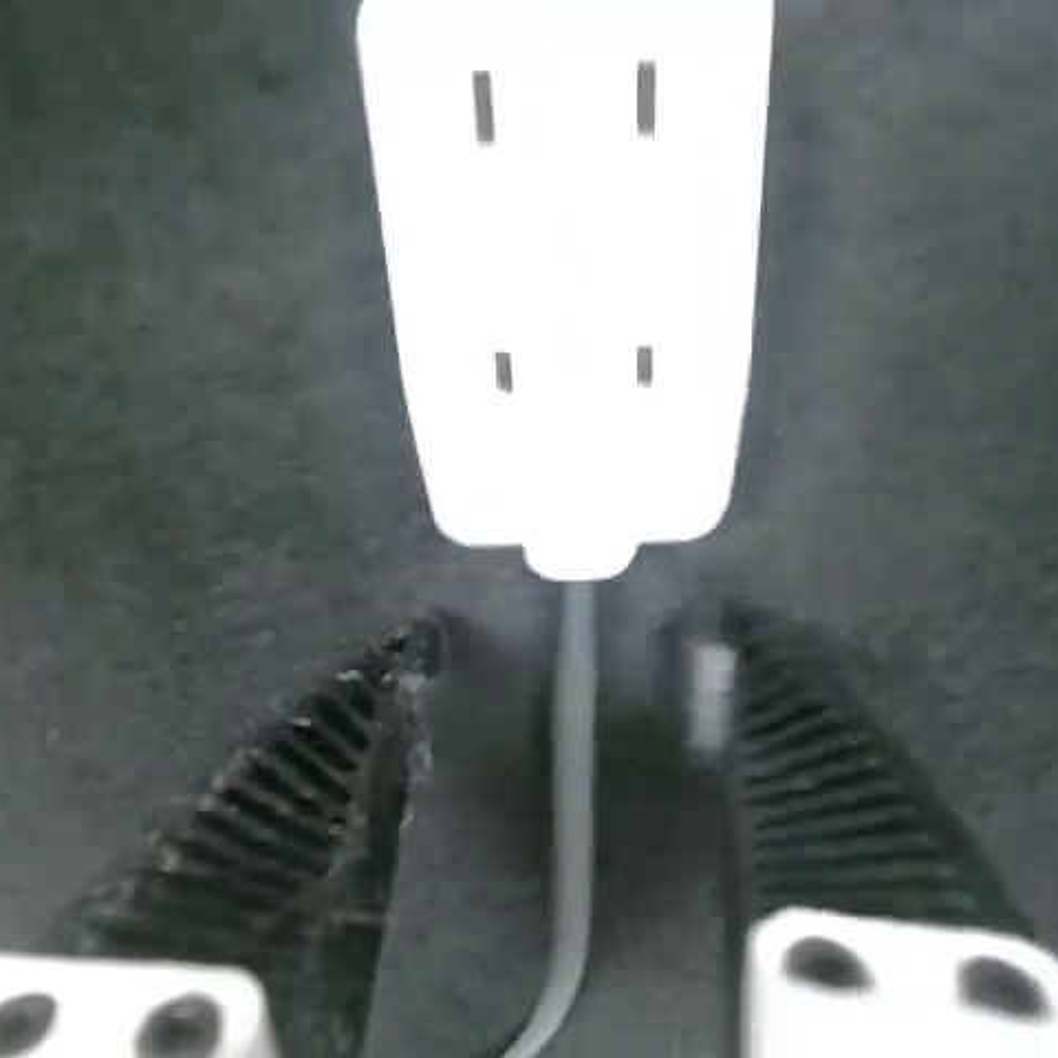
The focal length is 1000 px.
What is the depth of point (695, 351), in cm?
9.9
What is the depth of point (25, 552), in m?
0.118
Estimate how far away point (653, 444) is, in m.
0.104
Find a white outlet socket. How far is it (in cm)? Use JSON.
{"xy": [563, 265], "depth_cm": 9.5}
